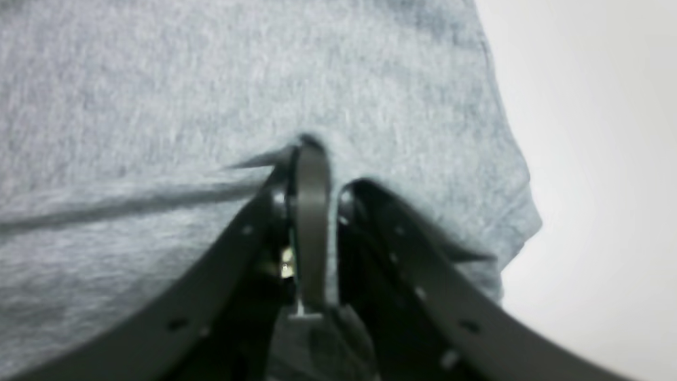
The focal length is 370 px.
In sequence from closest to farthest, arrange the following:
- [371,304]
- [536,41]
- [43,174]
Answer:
1. [371,304]
2. [43,174]
3. [536,41]

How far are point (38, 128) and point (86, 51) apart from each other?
0.138ft

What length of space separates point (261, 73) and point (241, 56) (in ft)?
0.043

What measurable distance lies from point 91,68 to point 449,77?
0.168m

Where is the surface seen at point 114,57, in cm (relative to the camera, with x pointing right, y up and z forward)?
(-10.3, 6.2, 17.4)

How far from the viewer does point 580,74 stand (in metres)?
0.202

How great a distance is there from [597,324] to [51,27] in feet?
0.953

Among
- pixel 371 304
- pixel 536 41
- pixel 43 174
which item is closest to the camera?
pixel 371 304

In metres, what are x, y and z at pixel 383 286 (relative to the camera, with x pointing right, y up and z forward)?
(0.010, -0.021, 0.080)

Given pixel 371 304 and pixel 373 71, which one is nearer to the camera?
pixel 371 304

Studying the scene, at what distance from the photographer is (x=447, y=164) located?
0.165 metres

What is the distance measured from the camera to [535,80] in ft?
0.651

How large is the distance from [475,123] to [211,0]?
143 millimetres

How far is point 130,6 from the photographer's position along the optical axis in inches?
7.12

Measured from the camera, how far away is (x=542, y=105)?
19.5cm

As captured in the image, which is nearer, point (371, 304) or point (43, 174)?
point (371, 304)

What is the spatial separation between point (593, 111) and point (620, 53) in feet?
0.141

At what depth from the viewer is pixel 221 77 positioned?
0.573ft

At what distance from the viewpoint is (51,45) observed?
0.569ft

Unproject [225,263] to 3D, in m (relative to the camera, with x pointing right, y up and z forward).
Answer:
(-0.023, -0.015, 0.076)

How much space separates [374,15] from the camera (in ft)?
0.617

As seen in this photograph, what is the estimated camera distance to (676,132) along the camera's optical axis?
0.200 metres
